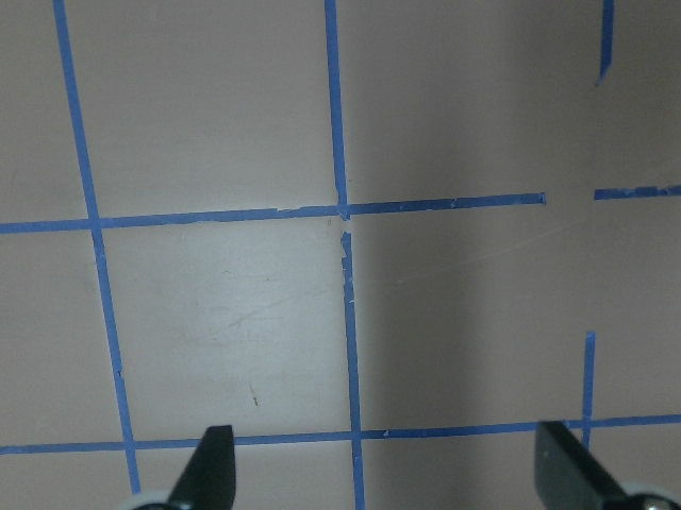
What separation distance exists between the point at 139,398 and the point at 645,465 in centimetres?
53.8

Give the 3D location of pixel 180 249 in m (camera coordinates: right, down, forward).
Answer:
(-0.157, -0.008, 0.477)

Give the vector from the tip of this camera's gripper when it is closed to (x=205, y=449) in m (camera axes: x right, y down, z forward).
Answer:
(-0.048, -0.007, -0.031)

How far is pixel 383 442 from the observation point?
1.703 ft

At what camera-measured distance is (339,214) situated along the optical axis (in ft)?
1.54

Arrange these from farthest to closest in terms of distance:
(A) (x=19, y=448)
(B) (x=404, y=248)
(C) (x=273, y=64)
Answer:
(A) (x=19, y=448) > (B) (x=404, y=248) > (C) (x=273, y=64)

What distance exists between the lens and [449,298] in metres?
0.48

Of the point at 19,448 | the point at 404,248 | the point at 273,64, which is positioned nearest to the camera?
the point at 273,64

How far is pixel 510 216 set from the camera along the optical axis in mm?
467

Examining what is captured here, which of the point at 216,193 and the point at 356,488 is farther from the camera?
the point at 356,488

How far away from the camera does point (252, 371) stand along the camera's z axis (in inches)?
19.83

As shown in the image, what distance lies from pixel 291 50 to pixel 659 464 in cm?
56.4

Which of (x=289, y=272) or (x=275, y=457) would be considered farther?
(x=275, y=457)

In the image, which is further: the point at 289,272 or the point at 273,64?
the point at 289,272

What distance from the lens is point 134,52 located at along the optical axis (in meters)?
0.44

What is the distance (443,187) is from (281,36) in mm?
199

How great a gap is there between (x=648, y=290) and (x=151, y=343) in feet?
1.62

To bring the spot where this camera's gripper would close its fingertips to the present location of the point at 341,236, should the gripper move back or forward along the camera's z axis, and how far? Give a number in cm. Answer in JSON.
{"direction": "forward", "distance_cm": 31.3}

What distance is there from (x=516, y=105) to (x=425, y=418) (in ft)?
1.05

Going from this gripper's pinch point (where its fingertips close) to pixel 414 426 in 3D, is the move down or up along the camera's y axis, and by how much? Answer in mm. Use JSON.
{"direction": "down", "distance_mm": 120}

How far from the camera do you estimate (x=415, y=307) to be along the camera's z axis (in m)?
0.49

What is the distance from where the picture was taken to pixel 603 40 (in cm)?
43.3

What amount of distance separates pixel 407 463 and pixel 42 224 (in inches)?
17.29

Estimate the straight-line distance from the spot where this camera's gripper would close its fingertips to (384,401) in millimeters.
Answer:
362

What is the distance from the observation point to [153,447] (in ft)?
1.71

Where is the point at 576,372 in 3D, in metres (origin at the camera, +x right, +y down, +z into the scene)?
(0.236, 0.117, 0.500)

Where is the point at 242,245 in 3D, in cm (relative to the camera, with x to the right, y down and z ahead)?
(-9.8, -1.1, 47.6)
